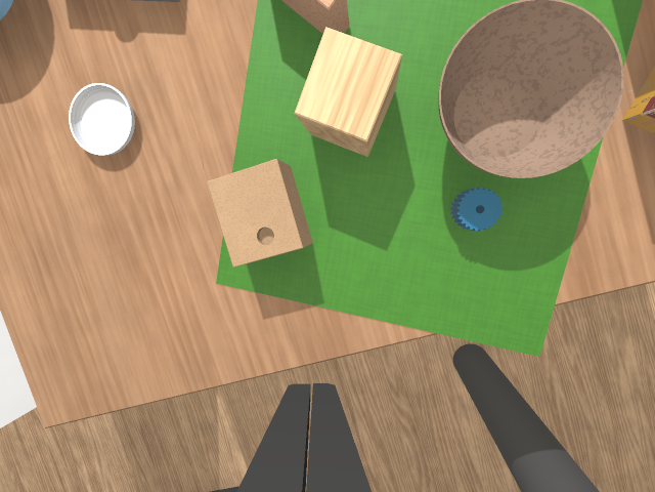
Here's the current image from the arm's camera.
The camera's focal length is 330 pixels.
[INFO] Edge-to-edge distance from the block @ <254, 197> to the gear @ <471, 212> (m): 0.108
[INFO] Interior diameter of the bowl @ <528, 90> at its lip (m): 0.096
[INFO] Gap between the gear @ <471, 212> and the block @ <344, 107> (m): 0.072
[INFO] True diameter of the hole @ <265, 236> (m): 0.013
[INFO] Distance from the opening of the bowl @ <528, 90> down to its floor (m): 0.043
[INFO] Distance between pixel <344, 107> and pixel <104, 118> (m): 0.213
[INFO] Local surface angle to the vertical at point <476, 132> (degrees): 90
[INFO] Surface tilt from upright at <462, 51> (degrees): 17
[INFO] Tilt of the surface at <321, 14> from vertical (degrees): 0
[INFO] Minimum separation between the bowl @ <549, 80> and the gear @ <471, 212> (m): 0.012
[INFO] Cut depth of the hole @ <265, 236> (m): 0.005
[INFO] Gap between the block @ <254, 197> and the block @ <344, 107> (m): 0.029
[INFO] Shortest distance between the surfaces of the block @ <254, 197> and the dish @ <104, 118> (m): 0.090
